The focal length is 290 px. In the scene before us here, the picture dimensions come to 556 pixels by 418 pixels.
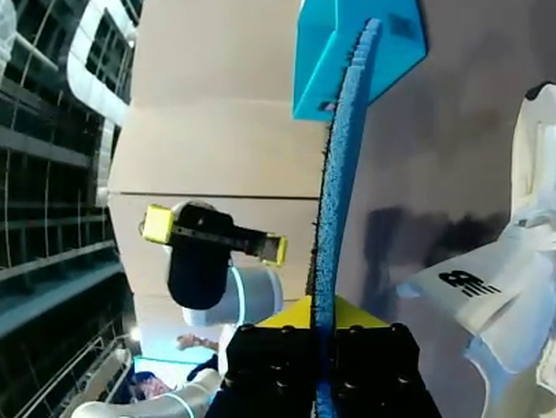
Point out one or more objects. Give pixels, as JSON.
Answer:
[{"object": "insole", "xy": [335, 184]}]

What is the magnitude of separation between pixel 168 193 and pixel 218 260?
1.43m

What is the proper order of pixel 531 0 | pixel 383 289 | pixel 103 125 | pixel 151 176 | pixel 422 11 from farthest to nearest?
pixel 103 125
pixel 151 176
pixel 383 289
pixel 422 11
pixel 531 0

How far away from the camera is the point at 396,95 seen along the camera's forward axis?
43.5cm

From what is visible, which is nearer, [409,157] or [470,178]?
[470,178]

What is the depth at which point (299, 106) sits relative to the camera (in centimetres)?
59.4

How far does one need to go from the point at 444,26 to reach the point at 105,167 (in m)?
6.92

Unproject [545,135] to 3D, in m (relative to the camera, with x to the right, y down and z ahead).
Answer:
(0.145, -0.039, 0.104)

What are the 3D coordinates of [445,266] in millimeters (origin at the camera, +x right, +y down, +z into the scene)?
(69, 25, 105)

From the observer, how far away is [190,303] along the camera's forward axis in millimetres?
299

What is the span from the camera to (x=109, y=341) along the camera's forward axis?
591.1cm

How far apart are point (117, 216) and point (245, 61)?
1.27 metres

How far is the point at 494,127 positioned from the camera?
0.22 metres

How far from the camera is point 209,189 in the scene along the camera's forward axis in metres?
1.63

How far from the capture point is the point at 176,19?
154.5cm

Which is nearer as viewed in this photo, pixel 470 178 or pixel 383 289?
pixel 470 178

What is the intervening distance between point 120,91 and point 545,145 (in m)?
7.22

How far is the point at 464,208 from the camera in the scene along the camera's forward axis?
11.03 inches
